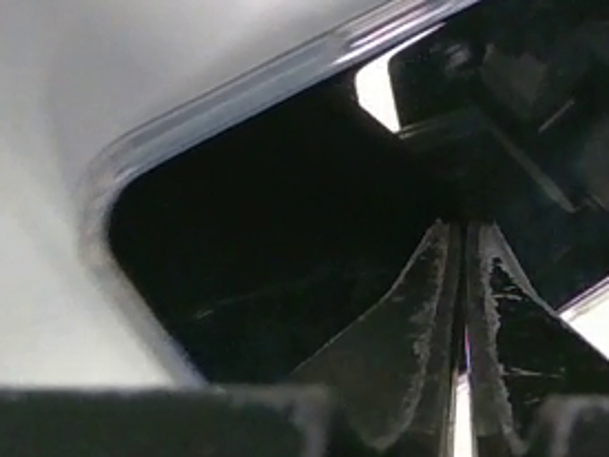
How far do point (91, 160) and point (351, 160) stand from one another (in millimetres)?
40

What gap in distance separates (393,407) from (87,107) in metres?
0.077

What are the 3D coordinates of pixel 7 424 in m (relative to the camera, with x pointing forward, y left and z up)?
(0.037, 0.011, -0.008)

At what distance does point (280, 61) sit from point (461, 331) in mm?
56

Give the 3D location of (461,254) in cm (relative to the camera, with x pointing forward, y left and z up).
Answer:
(12.7, -2.3, -0.4)

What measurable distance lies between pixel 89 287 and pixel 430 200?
5.8cm

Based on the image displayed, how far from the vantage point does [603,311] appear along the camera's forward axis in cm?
18.4

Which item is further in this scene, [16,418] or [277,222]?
[277,222]

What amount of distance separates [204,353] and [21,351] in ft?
0.093

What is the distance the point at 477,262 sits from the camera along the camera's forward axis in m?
0.122

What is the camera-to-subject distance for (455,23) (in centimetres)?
13.6

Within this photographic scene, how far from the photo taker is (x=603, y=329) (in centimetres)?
18.6

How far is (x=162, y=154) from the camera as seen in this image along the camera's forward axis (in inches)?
5.35

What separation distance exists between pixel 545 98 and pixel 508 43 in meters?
0.014

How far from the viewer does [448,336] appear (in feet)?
0.317

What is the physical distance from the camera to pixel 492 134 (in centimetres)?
14.9

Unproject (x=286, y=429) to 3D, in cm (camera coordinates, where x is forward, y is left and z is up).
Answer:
(3.5, 0.1, -0.8)

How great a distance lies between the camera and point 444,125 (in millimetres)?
145

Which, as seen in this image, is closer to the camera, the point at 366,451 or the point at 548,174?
the point at 366,451

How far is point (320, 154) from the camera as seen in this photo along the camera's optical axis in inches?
5.57

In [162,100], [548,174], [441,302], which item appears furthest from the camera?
[548,174]

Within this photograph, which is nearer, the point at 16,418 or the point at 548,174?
the point at 16,418

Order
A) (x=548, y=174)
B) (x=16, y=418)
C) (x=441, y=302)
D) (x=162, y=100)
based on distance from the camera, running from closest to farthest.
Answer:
(x=16, y=418) → (x=441, y=302) → (x=162, y=100) → (x=548, y=174)
